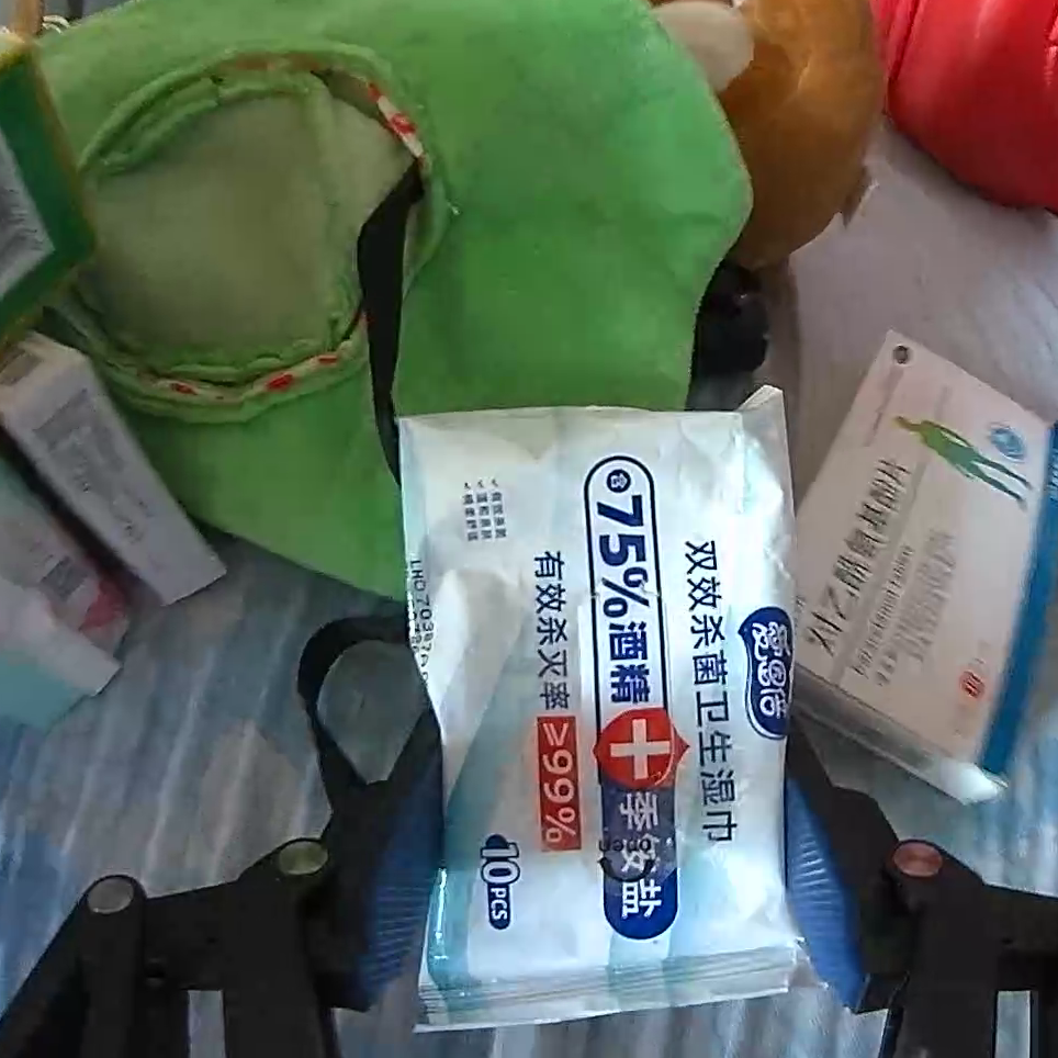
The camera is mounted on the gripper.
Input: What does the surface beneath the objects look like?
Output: It is a pale surface with blurry blue, grey and white patterning, like printed fabric.
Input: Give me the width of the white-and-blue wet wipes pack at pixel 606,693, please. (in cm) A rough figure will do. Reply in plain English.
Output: It's about 6 cm across.
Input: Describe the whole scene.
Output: A black gripper with blue pads holds a white and blue packet with Chinese text in the foreground. Behind it lies a large green fabric item with a round opening, with several boxes to the left and a white and blue box to the right. Brown and red objects are partly visible at the top right.
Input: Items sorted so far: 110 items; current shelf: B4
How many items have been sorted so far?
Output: 110 items
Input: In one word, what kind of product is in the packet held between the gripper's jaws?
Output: Wipes
